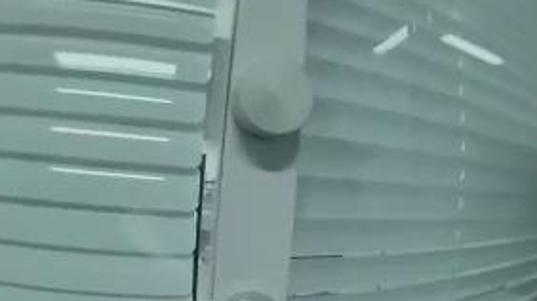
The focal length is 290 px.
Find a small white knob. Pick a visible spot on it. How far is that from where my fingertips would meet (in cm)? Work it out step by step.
Where the fingertips would meet: pixel (270, 298), depth: about 11.0 cm
Small white knob: pixel (275, 98), depth: about 10.7 cm
Ahead = object depth - fingertip depth = 10.7 - 11.0 = -0.3 cm
Right of the fingertips: about 0.1 cm
Down from the fingertips: about -8.0 cm
Straight-line distance = sqrt(ahead^2 + right^2 + down^2) = sqrt((-0.3)^2 + 0.1^2 + (-8.0)^2) = 8.0 cm
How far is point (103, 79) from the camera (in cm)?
12.6
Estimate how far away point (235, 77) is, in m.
0.112
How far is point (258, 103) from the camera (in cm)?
10.6
